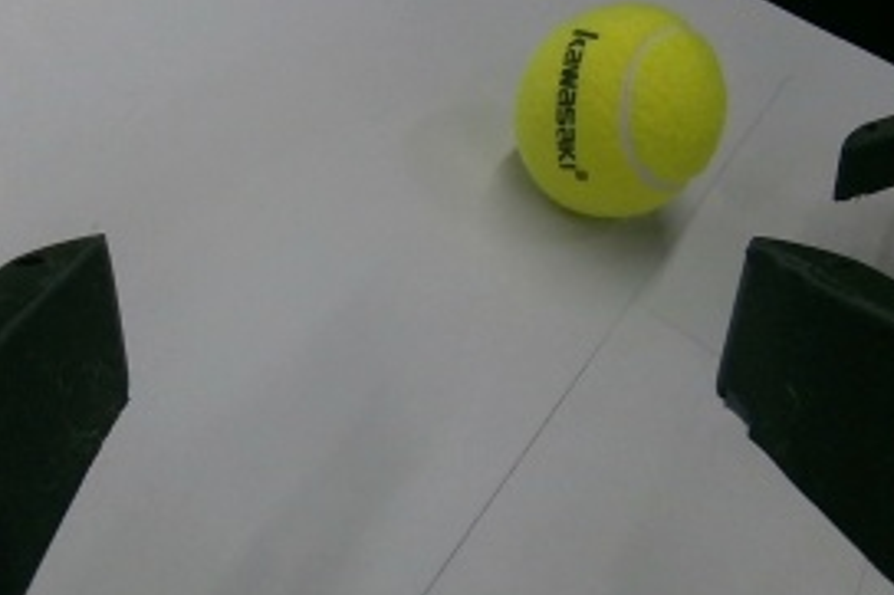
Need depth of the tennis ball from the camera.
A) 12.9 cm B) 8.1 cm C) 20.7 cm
C) 20.7 cm
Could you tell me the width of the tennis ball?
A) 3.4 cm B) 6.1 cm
B) 6.1 cm
